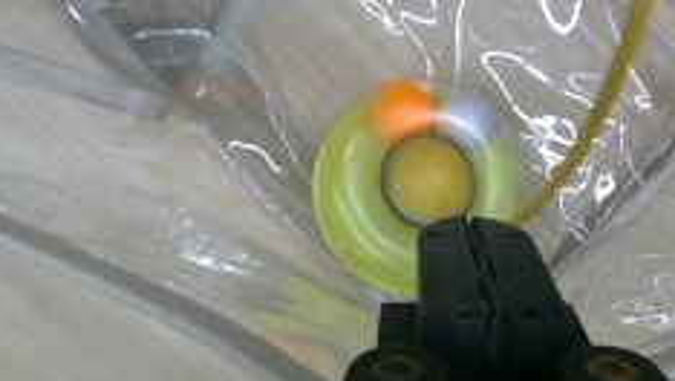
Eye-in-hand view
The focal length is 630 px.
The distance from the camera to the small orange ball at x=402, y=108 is 25.7 cm.
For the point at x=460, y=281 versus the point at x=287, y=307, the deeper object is the point at x=287, y=307.
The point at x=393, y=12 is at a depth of 29.2 cm.
